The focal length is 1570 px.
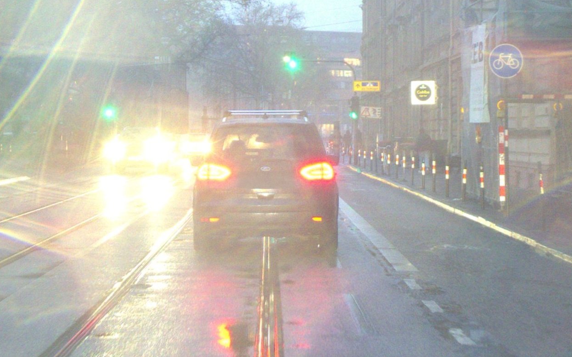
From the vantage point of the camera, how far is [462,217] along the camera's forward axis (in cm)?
2774

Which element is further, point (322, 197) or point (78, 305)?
point (322, 197)

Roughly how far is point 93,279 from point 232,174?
11.0 ft

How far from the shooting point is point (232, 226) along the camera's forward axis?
62.2 ft

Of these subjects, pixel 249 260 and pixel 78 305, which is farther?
pixel 249 260

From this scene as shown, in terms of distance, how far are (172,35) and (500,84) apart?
18.7 meters

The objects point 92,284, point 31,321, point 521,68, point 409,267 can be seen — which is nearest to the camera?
point 31,321

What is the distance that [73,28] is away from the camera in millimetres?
60847

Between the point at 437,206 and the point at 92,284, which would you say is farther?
the point at 437,206

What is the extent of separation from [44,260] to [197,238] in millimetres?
1841

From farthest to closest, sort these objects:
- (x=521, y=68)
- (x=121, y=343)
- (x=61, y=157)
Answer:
1. (x=61, y=157)
2. (x=521, y=68)
3. (x=121, y=343)

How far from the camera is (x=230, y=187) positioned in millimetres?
18916

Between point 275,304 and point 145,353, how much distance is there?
26.1ft

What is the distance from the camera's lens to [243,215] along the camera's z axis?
18.9 meters

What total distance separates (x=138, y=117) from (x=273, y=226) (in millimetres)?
2075

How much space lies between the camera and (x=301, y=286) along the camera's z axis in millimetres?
18852

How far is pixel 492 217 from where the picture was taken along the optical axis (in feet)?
90.5

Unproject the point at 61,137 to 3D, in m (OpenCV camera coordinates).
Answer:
(-8.76, -1.59, 61.36)

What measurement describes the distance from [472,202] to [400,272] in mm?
9402

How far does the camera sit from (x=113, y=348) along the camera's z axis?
11147 mm

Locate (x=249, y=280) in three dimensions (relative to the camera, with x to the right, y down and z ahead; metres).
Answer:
(-0.44, 1.22, 18.92)

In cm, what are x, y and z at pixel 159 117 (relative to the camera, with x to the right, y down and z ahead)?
(-152, -73, 1881)

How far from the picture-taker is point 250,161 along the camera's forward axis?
18951 mm
